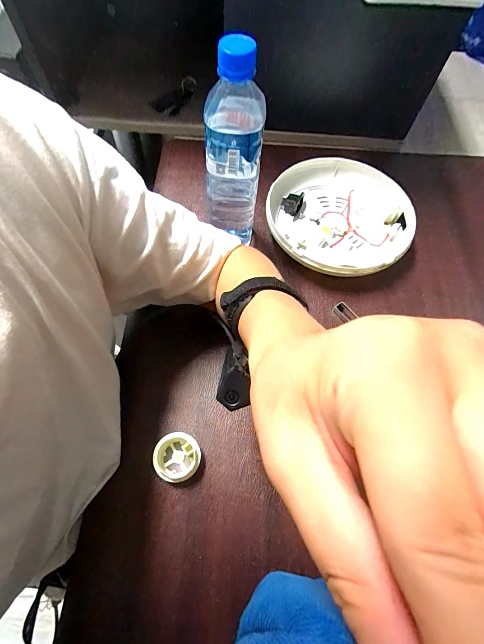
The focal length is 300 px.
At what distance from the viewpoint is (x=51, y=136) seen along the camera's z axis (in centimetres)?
19.7

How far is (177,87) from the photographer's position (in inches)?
22.78

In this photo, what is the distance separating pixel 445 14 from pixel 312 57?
16.9 centimetres

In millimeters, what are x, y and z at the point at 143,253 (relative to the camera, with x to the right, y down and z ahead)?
(-84, -56, 256)

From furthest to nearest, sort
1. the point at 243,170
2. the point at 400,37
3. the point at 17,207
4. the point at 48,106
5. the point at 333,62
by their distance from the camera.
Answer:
the point at 333,62 > the point at 400,37 > the point at 243,170 > the point at 48,106 > the point at 17,207

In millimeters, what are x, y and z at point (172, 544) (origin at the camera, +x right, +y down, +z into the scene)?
(-69, 222, 276)

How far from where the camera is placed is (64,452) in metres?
0.226

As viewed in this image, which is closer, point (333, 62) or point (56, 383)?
point (56, 383)

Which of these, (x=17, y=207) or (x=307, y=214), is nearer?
(x=17, y=207)

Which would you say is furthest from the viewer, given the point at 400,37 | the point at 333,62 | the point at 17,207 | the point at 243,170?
the point at 333,62

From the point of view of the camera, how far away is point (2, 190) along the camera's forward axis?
0.587ft

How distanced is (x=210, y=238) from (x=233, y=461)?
0.234m

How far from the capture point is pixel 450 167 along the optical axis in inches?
22.69

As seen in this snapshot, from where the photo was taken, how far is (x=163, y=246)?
264 mm

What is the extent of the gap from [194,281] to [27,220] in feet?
0.465

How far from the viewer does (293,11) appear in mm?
428

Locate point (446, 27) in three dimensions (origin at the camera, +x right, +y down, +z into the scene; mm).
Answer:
(232, -335, 387)

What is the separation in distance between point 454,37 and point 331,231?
249 mm

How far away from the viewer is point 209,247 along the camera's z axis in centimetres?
29.4

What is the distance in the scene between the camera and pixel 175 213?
0.279 m

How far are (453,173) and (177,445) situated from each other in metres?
0.650

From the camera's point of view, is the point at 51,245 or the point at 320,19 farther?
the point at 320,19

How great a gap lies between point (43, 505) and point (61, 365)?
0.355 ft
